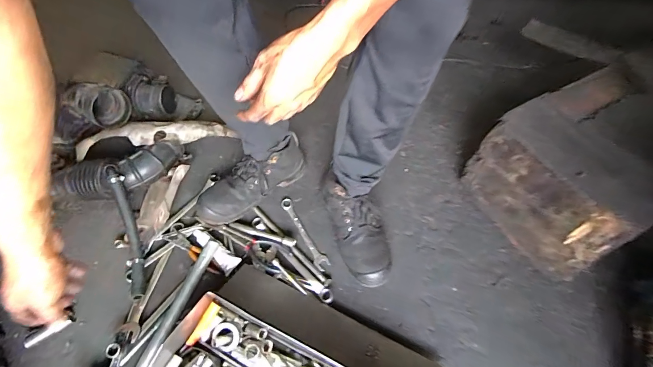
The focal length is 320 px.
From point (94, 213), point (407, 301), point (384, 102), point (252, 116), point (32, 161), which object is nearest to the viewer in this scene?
point (32, 161)

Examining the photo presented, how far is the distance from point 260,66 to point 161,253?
529 millimetres

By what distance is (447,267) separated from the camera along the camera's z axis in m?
0.73

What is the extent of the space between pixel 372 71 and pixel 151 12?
305 mm

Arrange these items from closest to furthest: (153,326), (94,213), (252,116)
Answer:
1. (252,116)
2. (153,326)
3. (94,213)

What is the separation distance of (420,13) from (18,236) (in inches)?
20.51

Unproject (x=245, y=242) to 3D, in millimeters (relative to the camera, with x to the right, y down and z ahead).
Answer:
(-186, 135, 739)

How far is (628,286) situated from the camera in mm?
692

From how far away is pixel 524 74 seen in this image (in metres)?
0.90

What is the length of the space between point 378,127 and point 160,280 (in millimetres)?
559

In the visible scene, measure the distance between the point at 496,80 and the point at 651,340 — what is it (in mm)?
691

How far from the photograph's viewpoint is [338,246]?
731 mm

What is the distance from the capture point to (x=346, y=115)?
0.56m

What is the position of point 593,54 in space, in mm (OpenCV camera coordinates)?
(675, -325, 813)

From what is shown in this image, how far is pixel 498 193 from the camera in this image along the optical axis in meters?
0.75

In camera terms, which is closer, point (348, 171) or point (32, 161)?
point (32, 161)

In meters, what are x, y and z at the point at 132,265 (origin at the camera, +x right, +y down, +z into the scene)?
(-0.409, 0.173, 0.677)

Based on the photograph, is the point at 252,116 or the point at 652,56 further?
the point at 652,56

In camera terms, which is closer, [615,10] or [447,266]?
[447,266]

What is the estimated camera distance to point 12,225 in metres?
0.33

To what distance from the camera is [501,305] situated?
2.489ft

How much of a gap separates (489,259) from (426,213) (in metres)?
0.18

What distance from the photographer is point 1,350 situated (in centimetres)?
60.3
